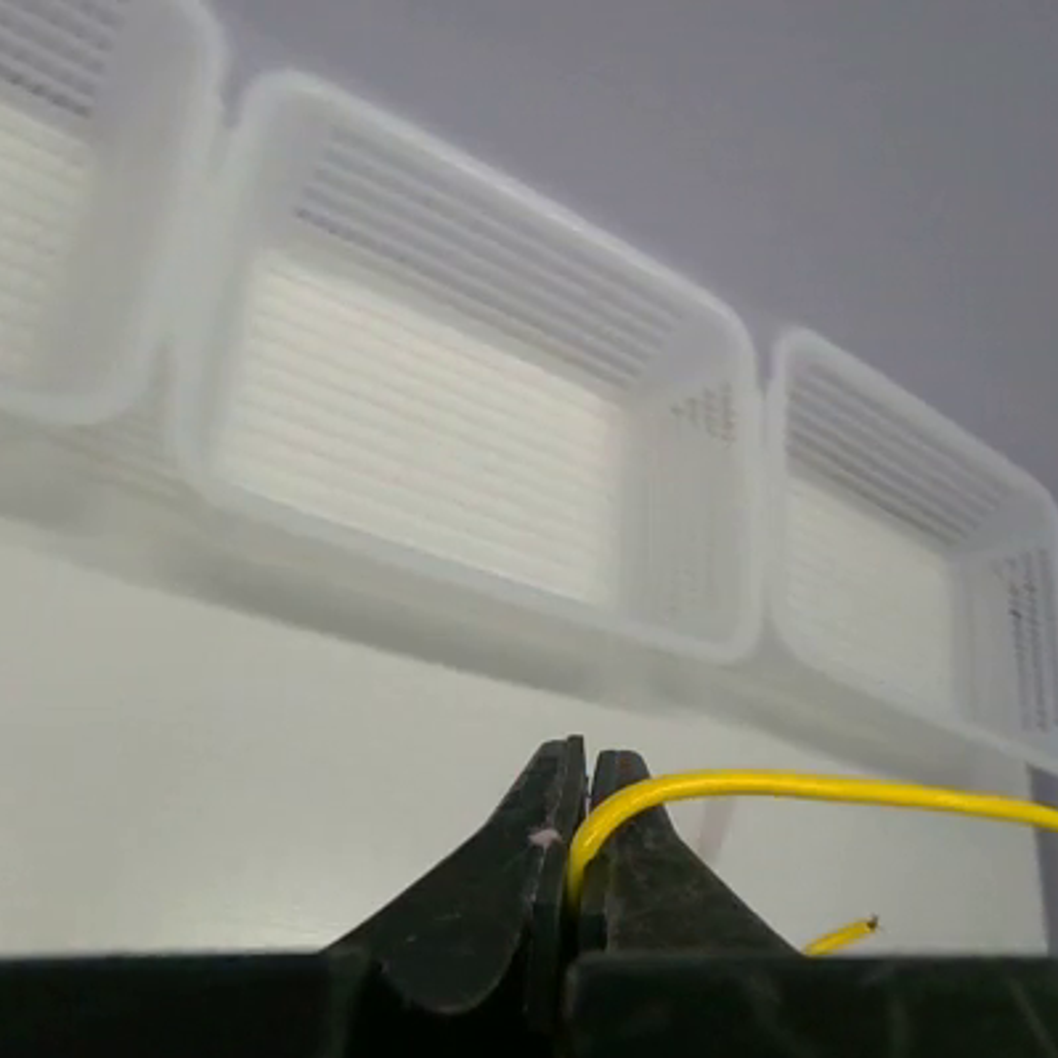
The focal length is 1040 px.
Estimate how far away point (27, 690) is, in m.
0.473
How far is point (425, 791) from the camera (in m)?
0.578
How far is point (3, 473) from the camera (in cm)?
49.3
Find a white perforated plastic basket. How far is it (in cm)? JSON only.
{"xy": [441, 383], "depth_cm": 65.8}
